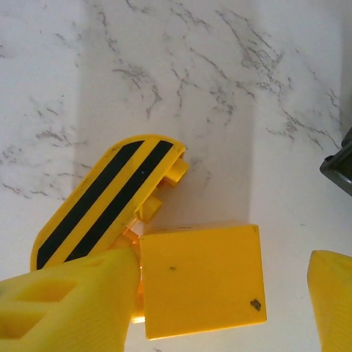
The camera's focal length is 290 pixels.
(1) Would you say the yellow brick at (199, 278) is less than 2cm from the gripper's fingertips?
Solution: yes
